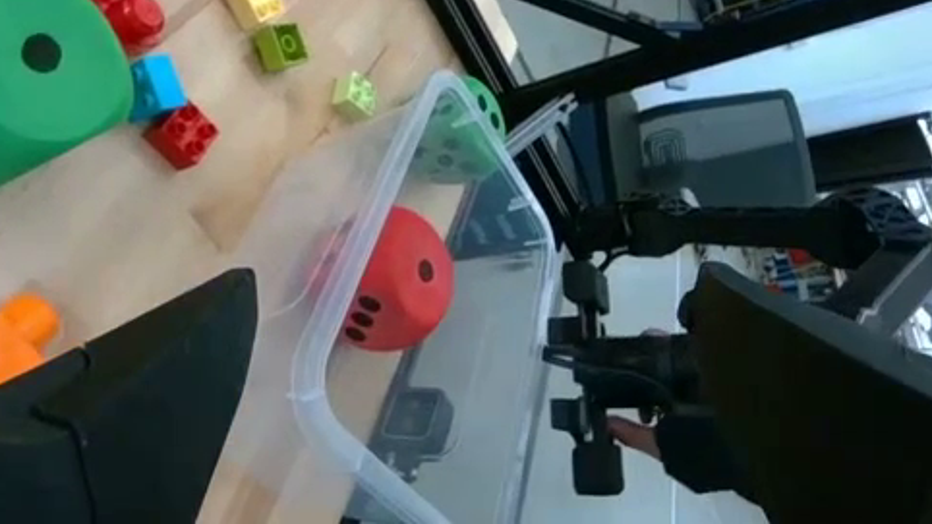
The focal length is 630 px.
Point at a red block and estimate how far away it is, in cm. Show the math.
Position in the image: (182, 136)
Opposite edges: (162, 155), (203, 114)
Span in pixels = √((203 - 162)² + (155 - 114)²) = 58 px
Physical span ≈ 3.6 cm
Depth = focal length × physical span / span in pixels = 630 × 3.6 / 58 = 39.1 cm
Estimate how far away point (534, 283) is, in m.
0.470
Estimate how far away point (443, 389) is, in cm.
48.7
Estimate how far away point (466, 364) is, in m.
0.482
